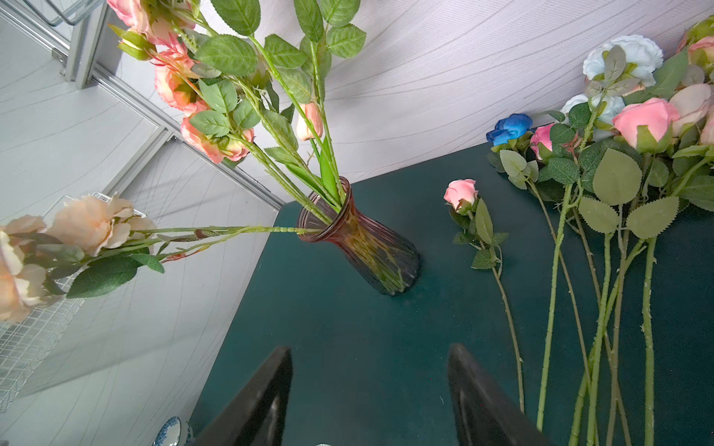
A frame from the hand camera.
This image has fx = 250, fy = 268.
Operator: So how far away from us is the loose long-stemmed flowers at [616, 175] in this picture?
Robot: 29.9 centimeters
Operator: Tell me the distance from the viewpoint to the point at [182, 351].
Robot: 66.0 centimeters
Operator: What's the depth to the point at [350, 335]?
Robot: 46.9 centimeters
Operator: How far off is the point at [508, 377] from whoever took this picture?
Robot: 30.4 centimeters
Operator: Order the point at [422, 247] and the point at [251, 400] by distance to the camera: which is closest?
Robot: The point at [251, 400]
Operator: If I drew a straight line from the point at [319, 187] to the loose long-stemmed flowers at [616, 175], how long would it be?
Robot: 36.6 centimeters
Operator: How far off is the point at [319, 187] from whoever took this picture?
Robot: 34.7 centimeters
